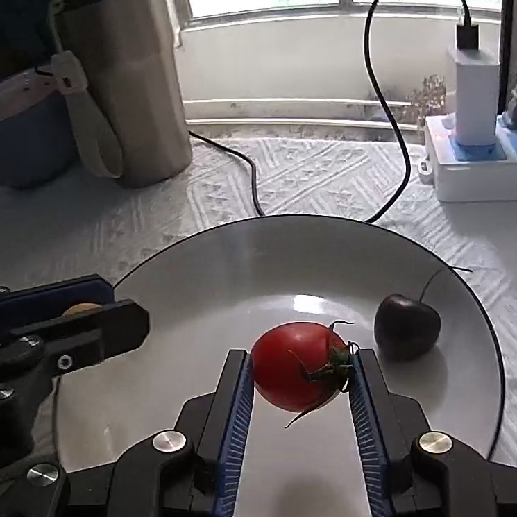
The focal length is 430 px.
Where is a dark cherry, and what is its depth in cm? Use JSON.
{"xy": [405, 325], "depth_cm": 16.3}
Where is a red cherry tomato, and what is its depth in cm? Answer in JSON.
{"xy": [298, 364], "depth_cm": 11.5}
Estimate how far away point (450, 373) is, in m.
0.159
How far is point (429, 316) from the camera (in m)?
0.162
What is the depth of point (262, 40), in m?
1.696
